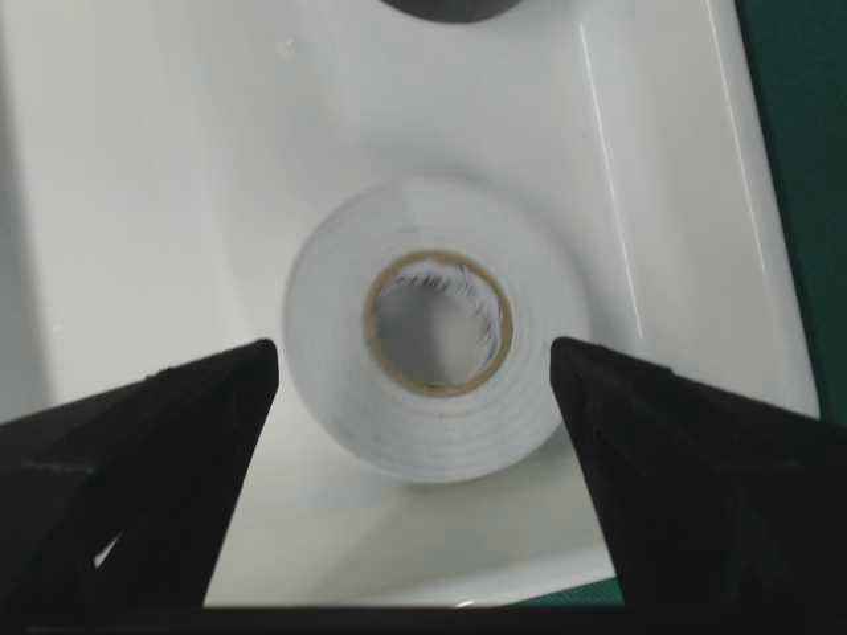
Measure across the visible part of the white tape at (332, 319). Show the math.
Real span ≈ 7.5 cm
Opposite edges: (383, 471), (479, 188)
Span in the image = √((479 - 383)² + (471 - 188)²) = 299 px
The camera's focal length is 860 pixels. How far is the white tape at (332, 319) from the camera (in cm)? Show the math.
Distance from the camera = focal length · real span / span in the image = 860 · 7.5 / 299 = 21.6 cm
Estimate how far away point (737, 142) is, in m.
0.216
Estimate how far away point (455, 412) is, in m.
0.209
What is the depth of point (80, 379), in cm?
21.0
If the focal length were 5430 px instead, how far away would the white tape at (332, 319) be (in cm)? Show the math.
Distance from the camera = focal length · real span / span in the image = 5430 · 7.5 / 299 = 136.2 cm
